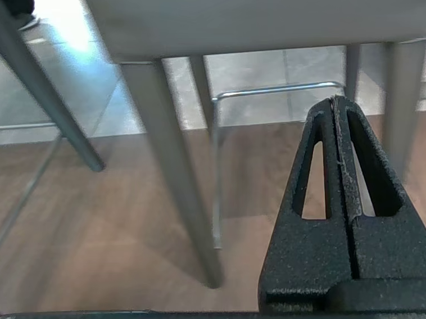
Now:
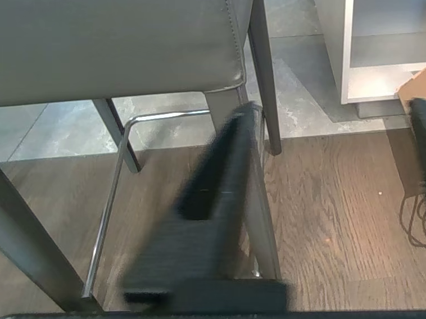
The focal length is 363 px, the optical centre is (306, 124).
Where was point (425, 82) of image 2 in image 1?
out of view
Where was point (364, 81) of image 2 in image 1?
out of view
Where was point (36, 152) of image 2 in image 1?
[116, 129]
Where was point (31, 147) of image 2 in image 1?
[110, 125]
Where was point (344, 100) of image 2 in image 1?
hidden
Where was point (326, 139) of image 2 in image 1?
hidden
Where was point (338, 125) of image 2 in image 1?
hidden
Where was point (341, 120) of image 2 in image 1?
hidden
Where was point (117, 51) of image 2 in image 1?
[347, 3]
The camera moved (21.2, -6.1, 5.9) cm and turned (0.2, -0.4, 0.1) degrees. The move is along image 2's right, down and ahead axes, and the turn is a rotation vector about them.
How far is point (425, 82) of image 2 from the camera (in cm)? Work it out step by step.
Match in image 1: out of view, so can't triangulate
Estimated depth ≈ 88.4 cm
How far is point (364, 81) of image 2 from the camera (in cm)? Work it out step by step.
Match in image 1: out of view, so can't triangulate
Estimated depth ≈ 102.3 cm
